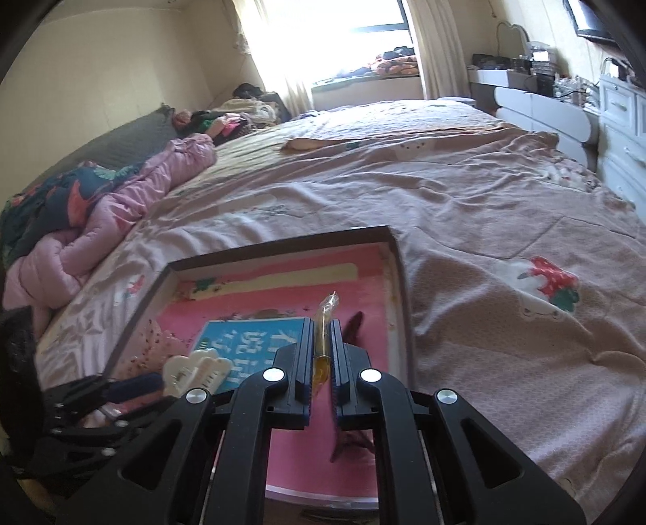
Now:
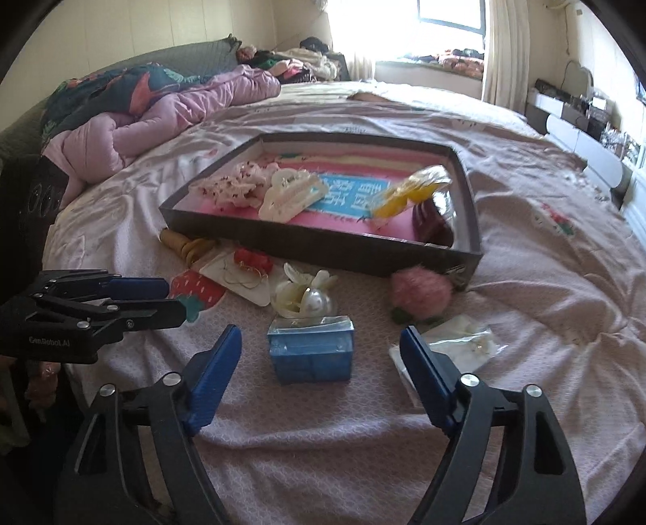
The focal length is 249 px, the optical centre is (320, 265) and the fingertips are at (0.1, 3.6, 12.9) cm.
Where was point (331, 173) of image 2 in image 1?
[241, 316]
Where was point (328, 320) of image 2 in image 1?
out of view
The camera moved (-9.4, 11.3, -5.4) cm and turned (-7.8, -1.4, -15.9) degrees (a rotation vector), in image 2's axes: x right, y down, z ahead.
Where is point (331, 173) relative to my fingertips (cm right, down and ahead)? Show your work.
In image 1: (241, 316)
Lens distortion: small
Corrected for the turn = (241, 316) rotated by (7.8, 1.4, 15.9) degrees = (242, 259)
Shift in x = 242 - 331 = -89 px
Pixels from centre = 242 - 320 = -78 px
Depth = (focal length * move right - pixels from centre * move ahead) / shift = (249 * (-9.4) - (-78) * (-5.4)) / (-89) = (-2340.6 - 421.2) / (-89) = -2761.8 / (-89) = 31.0 cm
Right of the camera: about 1.4 cm
Down from the camera: about -12.1 cm
Offset = (right, down, depth) - fingertips = (1.4, -12.1, 31.0) - (0.1, 3.6, 12.9) = (1.3, -15.7, 18.1) cm
Between the fingers? no
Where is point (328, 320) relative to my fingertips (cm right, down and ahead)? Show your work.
In image 1: out of view, so can't triangulate
Estimated depth: about 12.8 cm
Right of the camera = (x - centre x) * depth / focal length = (328 - 320) * 12.8 / 249 = 0.4 cm
Down from the camera = (y - centre y) * depth / focal length = (320 - 265) * 12.8 / 249 = 2.8 cm
Offset = (right, down, depth) - fingertips = (0.4, 2.8, 12.8) - (0.1, 3.6, 12.9) = (0.3, -0.8, -0.1) cm
Between the fingers? yes
